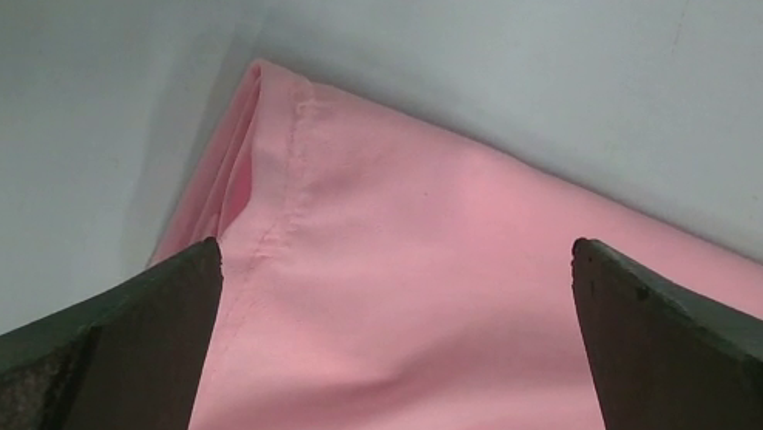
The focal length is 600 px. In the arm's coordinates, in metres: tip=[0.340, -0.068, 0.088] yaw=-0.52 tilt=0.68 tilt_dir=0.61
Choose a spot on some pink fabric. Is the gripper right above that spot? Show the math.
Pink fabric: pixel (397, 395)
Where the gripper would land: (329, 177)
Offset right in the picture ≈ 0.026 m
Offset up in the picture ≈ -0.097 m
Picture right, in the arm's axes = (cos(yaw), sin(yaw)) = (cos(-0.52), sin(-0.52)) = (0.868, -0.497)
Picture up, in the arm's axes = (-sin(yaw), cos(yaw)) = (0.497, 0.868)
Move = offset right * picture right + offset up * picture up = 0.026 * (0.868, -0.497) + (-0.097) * (0.497, 0.868) = (-0.026, -0.097) m
Goal = tip + move = (0.340, -0.068) + (-0.026, -0.097) = (0.314, -0.165) m
Length of the move = sqrt((-0.026)^2 + (-0.097)^2) = 0.100 m
Lined up (within 0.02 m)? 0.100 >= 0.02, so no
